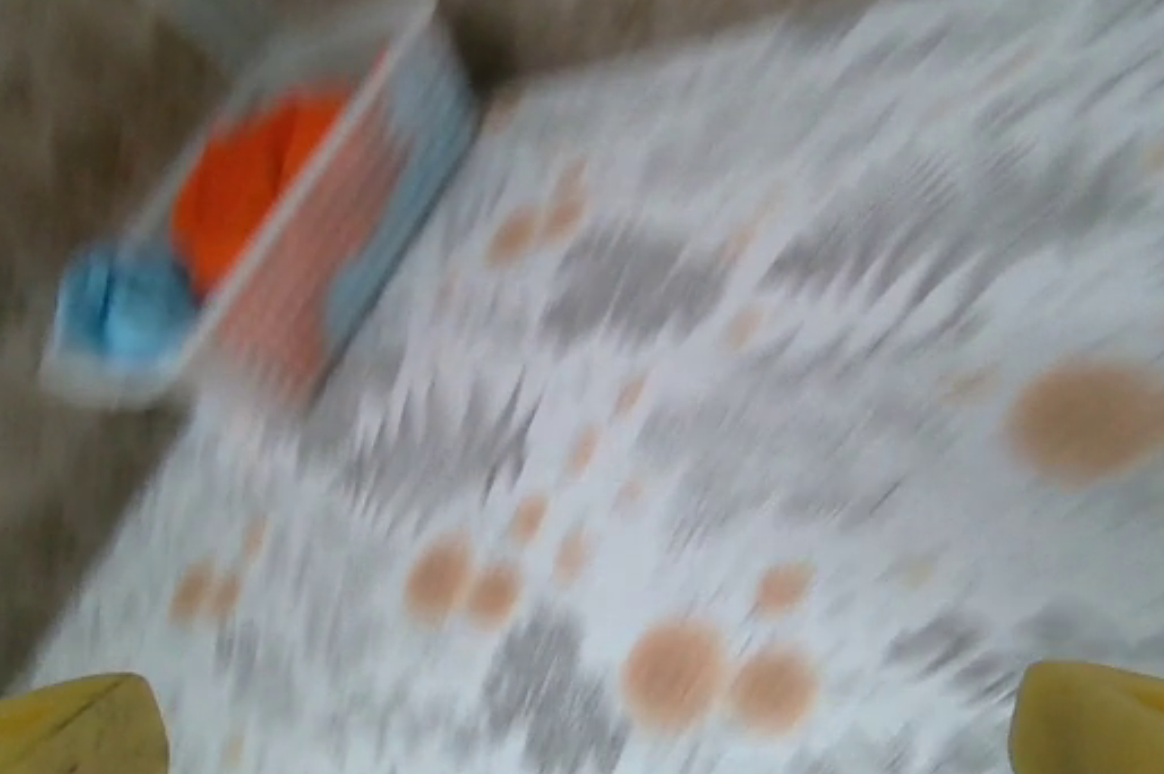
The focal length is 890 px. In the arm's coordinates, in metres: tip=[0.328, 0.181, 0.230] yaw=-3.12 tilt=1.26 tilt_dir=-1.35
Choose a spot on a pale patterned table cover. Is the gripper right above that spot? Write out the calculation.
Pale patterned table cover: pixel (820, 374)
Spot straight below the gripper: below the picture
Gap right in the picture: about -0.010 m
Gap up in the picture: about 0.218 m
Picture right, in the arm's axes = (cos(yaw), sin(yaw)) = (cos(-3.12), sin(-3.12)) = (-1.000, -0.022)
Picture up, in the arm's axes = (-sin(yaw), cos(yaw)) = (0.022, -1.000)
Move = gap right * picture right + gap up * picture up = -0.010 * (-1.000, -0.022) + 0.218 * (0.022, -1.000) = (0.015, -0.218) m
Target = tip + move = (0.328, 0.181) + (0.015, -0.218) = (0.343, -0.037) m
Distance to move = sqrt(0.015^2 + (-0.218)^2) = 0.219 m
Lined up (within 0.02 m)? 0.219 >= 0.02, so no
